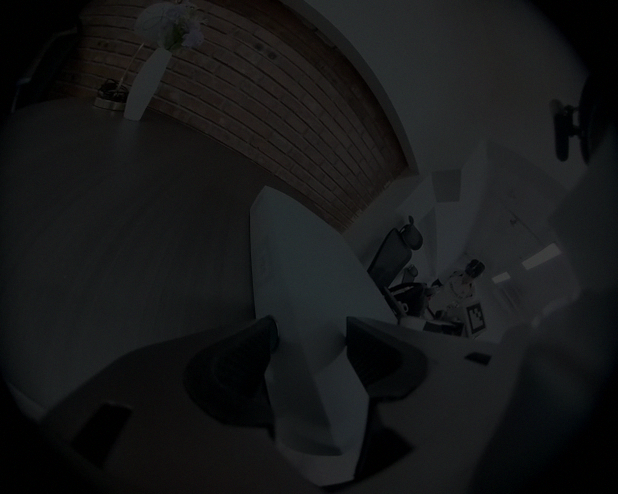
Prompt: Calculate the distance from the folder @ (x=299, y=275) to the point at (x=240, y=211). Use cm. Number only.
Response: 20.7

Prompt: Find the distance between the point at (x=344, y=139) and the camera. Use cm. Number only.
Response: 70.2

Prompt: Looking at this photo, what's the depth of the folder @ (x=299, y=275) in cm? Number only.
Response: 12.0

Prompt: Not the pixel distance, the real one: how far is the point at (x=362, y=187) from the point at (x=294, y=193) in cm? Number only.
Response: 52.6

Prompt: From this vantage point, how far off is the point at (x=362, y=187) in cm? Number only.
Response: 97.3

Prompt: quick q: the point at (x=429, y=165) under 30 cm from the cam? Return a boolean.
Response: False

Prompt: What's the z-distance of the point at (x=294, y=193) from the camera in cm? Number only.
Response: 75.5

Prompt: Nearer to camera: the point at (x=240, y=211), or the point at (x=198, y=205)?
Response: point at (x=198, y=205)

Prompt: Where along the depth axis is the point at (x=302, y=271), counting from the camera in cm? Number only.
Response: 12.4

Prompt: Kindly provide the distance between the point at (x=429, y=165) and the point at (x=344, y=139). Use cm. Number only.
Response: 69.7

